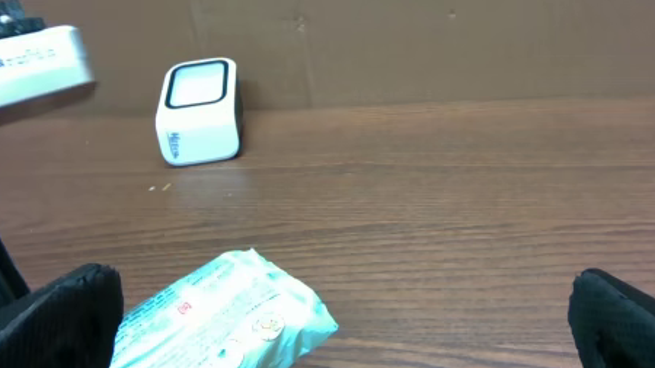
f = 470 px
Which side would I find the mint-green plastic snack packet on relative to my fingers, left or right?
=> left
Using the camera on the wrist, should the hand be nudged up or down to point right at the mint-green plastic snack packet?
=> down
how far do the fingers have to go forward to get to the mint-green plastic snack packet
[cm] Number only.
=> 6.5
